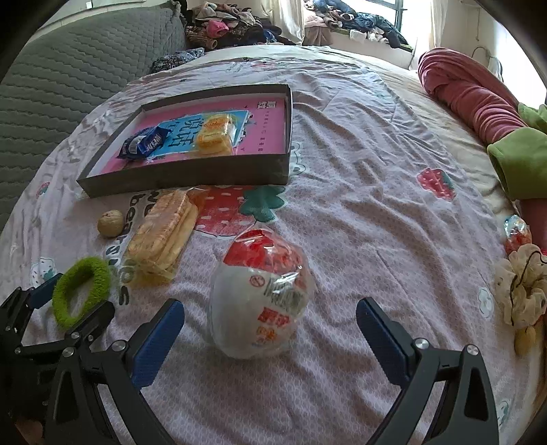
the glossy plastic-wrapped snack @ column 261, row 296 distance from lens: 8.8 centimetres.
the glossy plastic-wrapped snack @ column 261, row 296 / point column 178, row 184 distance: 17.6 centimetres.
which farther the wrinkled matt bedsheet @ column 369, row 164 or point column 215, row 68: Point column 215, row 68.
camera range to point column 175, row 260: 14.5 centimetres.
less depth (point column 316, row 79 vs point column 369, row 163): Point column 369, row 163.
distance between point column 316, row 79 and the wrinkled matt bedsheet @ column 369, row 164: 29.3 centimetres.
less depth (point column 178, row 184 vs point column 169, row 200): Point column 169, row 200.
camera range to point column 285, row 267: 9.7 centimetres.
